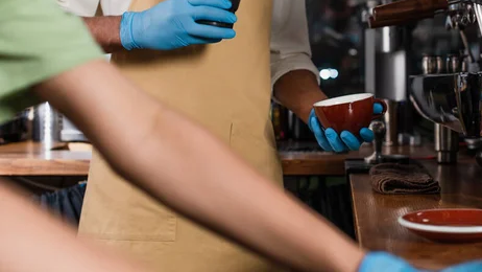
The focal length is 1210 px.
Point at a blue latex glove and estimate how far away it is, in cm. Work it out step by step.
Location: (177, 23)
Edge pixels: (120, 32), (234, 14)
Size in pixels = sqrt((234 - 120)^2 + (32 - 14)^2) = 115 px
True size ≈ 18.8 cm
Depth = focal length * true size / size in pixels = 1210 * 18.8 / 115 = 197.8 cm
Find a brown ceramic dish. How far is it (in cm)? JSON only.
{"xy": [461, 224], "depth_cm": 151.5}
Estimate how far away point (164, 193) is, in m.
1.32
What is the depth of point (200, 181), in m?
1.32
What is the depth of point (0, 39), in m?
1.32
